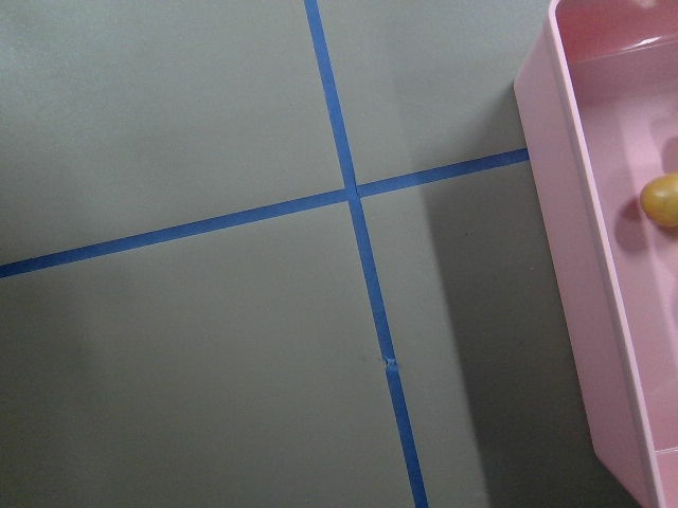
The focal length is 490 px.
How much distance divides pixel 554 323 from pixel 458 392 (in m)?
0.09

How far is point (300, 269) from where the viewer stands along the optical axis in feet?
1.26

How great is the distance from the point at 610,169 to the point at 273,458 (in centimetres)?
33.9

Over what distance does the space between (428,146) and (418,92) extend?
0.140ft

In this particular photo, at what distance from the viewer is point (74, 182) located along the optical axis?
0.39 metres

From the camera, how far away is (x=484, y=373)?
37.6 centimetres

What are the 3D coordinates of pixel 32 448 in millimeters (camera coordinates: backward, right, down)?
(-392, -245, 153)

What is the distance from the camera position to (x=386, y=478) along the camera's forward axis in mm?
378

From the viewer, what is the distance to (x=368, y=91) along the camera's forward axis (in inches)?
15.11

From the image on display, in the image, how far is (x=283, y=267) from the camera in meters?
0.39

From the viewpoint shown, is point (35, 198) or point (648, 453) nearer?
point (648, 453)

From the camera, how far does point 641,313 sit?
0.37 m

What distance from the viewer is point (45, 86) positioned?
0.40m

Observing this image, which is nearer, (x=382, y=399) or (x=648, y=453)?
(x=648, y=453)

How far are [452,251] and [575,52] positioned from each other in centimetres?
17.2

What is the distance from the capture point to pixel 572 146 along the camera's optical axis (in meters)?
0.29

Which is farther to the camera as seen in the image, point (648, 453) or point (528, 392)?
point (528, 392)

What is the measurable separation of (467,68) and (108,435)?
15.83 inches

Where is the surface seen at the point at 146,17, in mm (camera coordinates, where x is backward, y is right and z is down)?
(-393, -154, -192)

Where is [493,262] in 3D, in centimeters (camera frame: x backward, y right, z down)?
(-37.7, 11.7, 0.5)

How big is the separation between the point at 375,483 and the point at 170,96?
1.122 ft
